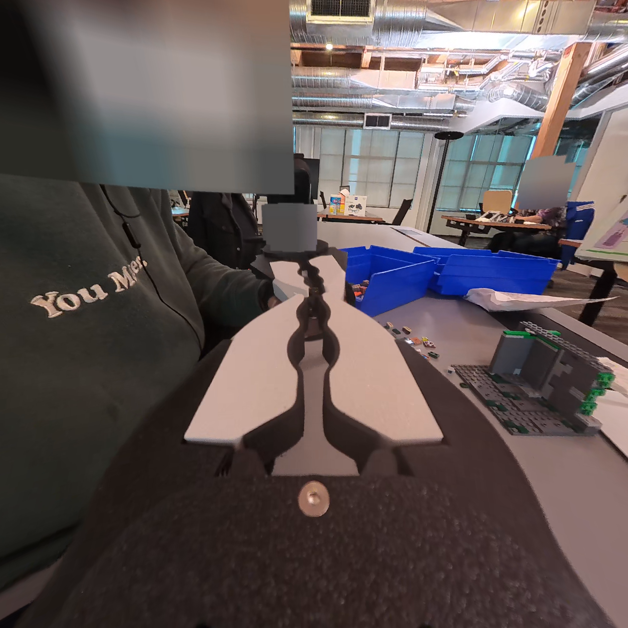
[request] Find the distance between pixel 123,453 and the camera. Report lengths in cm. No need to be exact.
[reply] 6 cm
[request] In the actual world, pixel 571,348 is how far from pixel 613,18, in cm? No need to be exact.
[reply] 480 cm
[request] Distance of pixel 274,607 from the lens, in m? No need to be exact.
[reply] 0.04 m
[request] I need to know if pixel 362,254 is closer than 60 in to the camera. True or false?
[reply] true
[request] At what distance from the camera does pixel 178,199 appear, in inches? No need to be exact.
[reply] 135 in
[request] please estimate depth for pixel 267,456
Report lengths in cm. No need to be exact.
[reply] 7 cm
